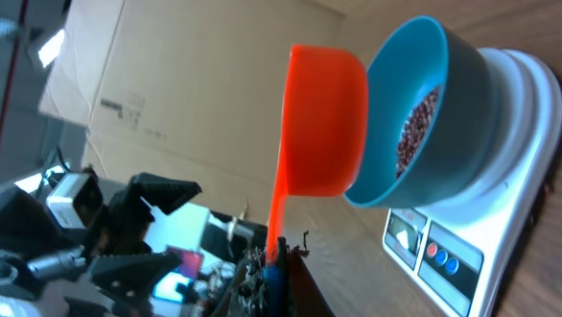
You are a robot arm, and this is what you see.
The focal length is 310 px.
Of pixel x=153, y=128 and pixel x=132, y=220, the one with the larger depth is pixel x=153, y=128.
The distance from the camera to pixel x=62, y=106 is 41.5 inches.
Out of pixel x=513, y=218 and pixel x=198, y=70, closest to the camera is pixel x=513, y=218.
